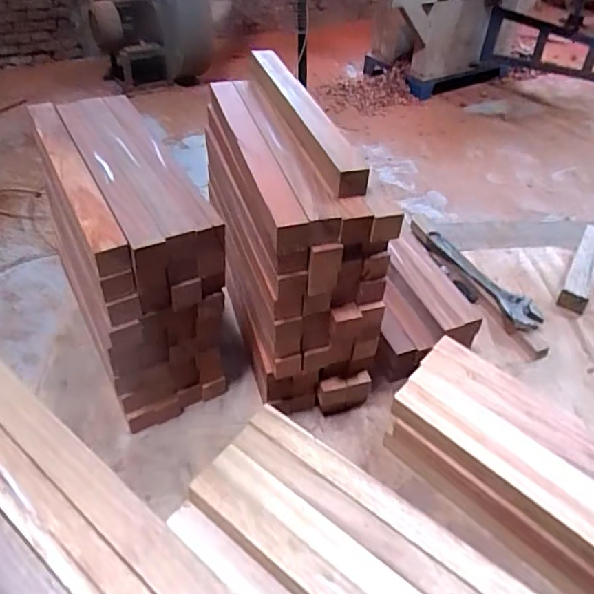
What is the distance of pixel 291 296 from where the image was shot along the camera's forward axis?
52.5cm

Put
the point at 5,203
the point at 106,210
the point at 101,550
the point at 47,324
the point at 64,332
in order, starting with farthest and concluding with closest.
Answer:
1. the point at 5,203
2. the point at 47,324
3. the point at 64,332
4. the point at 106,210
5. the point at 101,550

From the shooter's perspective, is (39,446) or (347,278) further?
(347,278)

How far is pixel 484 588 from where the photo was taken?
492 mm

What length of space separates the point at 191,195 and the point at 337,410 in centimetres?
32.6

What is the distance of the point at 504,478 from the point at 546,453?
0.055m

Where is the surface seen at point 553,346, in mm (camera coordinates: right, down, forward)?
(364, 66, 762)

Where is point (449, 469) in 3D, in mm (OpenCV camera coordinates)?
(162, 179, 587)

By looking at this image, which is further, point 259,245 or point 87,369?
point 87,369

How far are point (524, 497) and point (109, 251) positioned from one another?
45.1 centimetres

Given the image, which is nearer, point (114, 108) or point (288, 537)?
point (288, 537)

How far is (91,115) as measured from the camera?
636 millimetres

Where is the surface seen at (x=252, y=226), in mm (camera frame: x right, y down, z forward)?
(-48, -77, 559)

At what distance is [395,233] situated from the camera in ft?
1.616

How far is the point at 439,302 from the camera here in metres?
0.725

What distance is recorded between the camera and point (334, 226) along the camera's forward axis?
0.473m

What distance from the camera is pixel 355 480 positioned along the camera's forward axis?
55.6 centimetres

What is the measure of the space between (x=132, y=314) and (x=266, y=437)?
0.628 ft

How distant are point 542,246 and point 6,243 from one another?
179.1 cm

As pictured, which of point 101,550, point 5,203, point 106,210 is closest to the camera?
point 101,550

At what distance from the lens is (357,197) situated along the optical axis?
0.491 meters

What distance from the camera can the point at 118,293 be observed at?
19.54 inches

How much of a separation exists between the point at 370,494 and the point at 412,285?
285 mm
